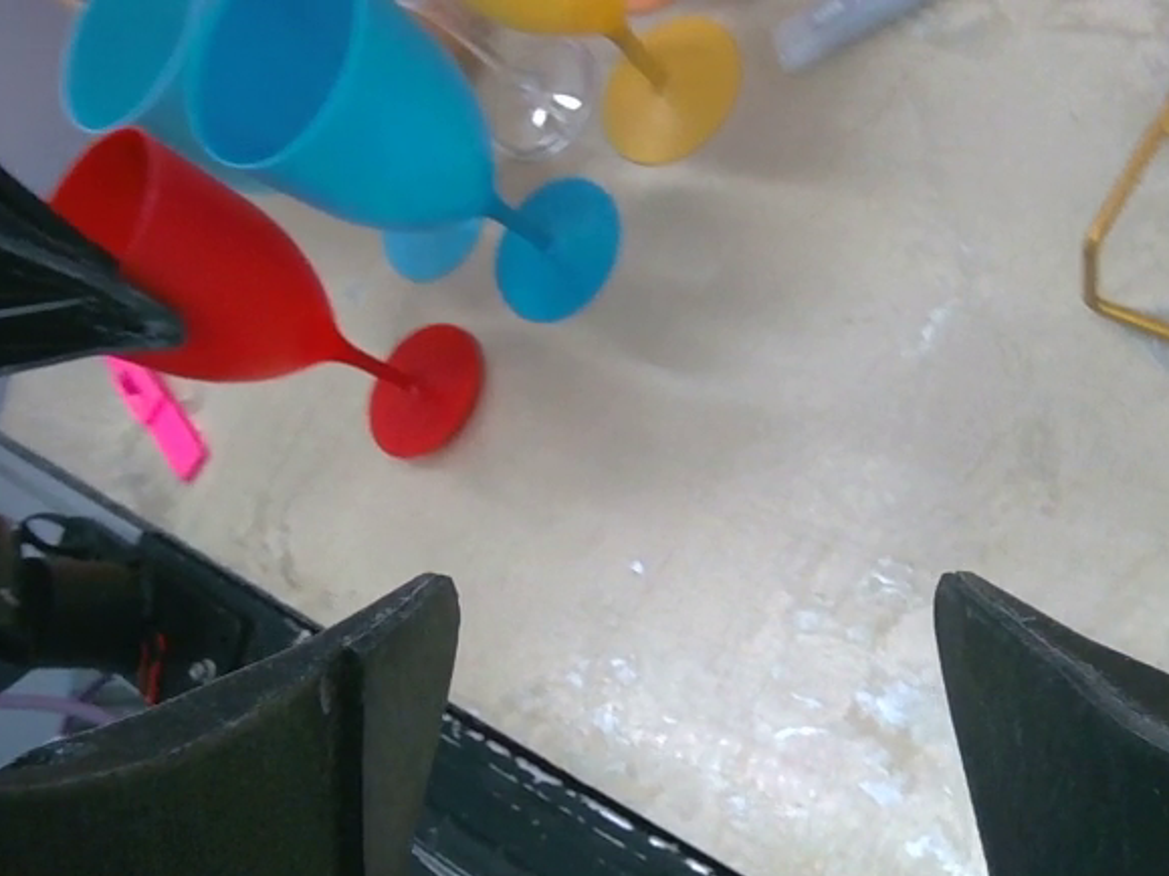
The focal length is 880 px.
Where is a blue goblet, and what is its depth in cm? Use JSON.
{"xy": [334, 110], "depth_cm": 27.5}
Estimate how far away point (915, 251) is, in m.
0.353
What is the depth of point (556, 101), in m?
0.452
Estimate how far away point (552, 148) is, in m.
0.448
